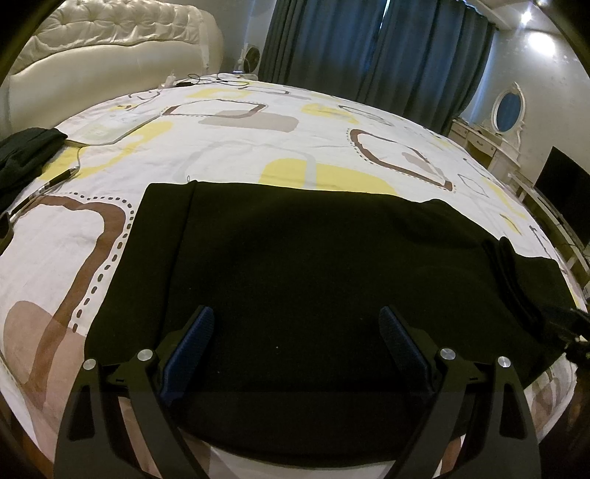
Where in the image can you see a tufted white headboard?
[111,48]

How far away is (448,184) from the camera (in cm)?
41.2

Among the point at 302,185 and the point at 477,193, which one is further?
the point at 477,193

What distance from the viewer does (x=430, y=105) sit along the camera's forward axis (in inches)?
88.32

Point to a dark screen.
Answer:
[568,192]

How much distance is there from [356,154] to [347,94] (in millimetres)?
2732

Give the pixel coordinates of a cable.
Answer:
(59, 177)

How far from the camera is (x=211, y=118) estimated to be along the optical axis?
15.58 inches

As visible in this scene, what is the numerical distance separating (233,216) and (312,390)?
11.5cm

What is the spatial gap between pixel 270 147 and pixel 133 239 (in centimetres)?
25.1

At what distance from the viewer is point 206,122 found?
36.8cm

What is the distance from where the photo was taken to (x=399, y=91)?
222.0 centimetres

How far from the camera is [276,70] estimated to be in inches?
87.95

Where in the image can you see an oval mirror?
(509, 111)

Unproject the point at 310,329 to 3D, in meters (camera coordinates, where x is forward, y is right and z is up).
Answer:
(0.110, 0.007, -0.043)

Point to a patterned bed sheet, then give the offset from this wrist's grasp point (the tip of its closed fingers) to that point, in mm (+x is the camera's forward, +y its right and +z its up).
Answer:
(258,147), offset (175, -56, 178)

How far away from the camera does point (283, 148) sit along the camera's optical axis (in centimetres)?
31.9

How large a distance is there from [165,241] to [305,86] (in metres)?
3.032

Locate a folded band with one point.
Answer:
(513, 280)

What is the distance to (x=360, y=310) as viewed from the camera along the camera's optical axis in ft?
0.401

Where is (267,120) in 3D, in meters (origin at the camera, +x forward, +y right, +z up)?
(0.429, -0.064, 0.269)

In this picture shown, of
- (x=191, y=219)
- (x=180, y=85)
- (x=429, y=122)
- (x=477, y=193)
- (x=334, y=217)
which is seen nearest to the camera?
(x=191, y=219)

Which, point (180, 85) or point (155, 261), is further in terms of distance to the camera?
point (180, 85)
